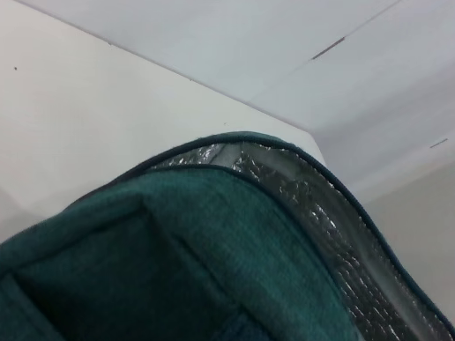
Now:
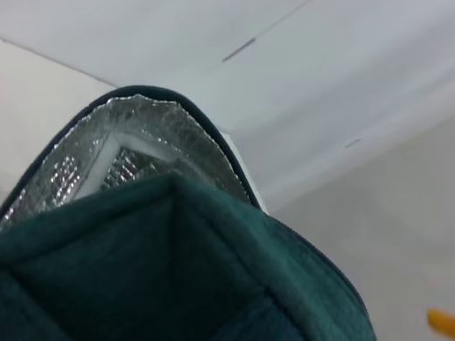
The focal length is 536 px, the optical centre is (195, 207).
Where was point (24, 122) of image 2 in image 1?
[139, 129]
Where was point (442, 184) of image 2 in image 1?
out of view
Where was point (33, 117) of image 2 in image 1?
[147, 125]
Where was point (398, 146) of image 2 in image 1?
out of view
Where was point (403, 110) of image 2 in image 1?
out of view
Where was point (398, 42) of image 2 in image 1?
out of view
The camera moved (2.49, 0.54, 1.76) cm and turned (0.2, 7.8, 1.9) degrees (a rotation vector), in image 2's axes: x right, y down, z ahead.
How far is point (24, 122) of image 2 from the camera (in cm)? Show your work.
In image 1: (139, 129)
Lens distortion: small
Corrected for the turn = (139, 129) rotated by (-0.2, -7.8, -1.9) degrees = (61, 132)
Parallax in x = 61 − 24 = 37 px
Pixels from centre = 61 − 195 = -134 px
Depth = (focal length × move right − pixels from centre × move ahead) / parallax = (536 × 2.49 − (-134) × 1.76) / 37 = (1334.64 − (-235.84)) / 37 = 1570.48 / 37 = 42.4 cm
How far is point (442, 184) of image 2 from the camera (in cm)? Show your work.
In image 1: out of view, so can't triangulate
Depth by eye ≈ 137.7 cm
